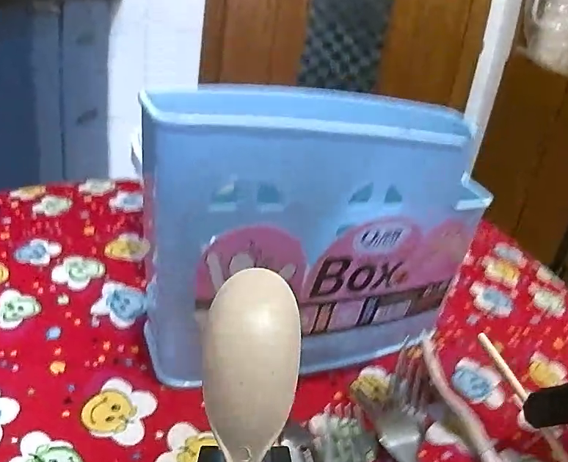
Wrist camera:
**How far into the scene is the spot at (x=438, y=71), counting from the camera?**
~139.9cm

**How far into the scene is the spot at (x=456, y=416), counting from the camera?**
~23.6cm

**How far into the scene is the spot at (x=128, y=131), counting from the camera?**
~147.2cm

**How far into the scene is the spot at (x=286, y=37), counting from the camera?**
~133.9cm

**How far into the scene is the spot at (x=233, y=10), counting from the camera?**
~128.6cm

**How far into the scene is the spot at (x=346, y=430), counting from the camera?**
~21.6cm

